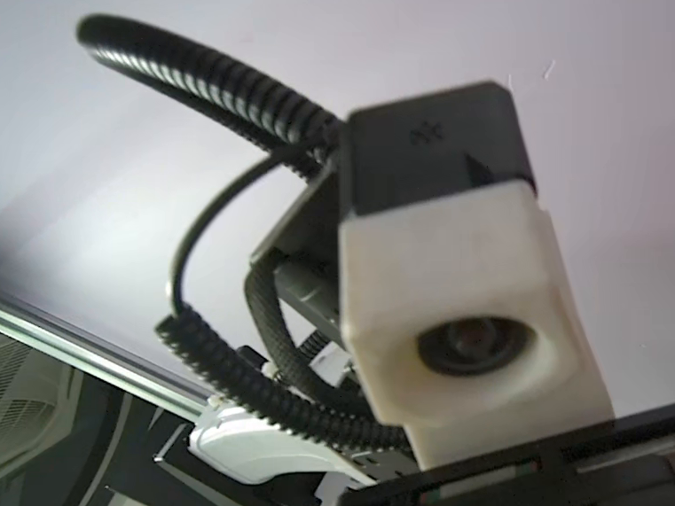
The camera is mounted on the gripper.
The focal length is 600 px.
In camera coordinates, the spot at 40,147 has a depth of 87.7 centimeters.
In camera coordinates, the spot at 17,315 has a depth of 96.3 centimeters.
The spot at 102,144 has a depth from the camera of 84.5 centimeters.
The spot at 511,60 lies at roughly 64.1 centimeters from the camera.
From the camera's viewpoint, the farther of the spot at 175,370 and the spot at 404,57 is the spot at 175,370.
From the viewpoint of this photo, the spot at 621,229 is 63.3 centimeters away.
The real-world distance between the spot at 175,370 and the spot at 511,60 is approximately 59.5 centimeters.
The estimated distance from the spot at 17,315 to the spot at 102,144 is 26.8 centimeters.
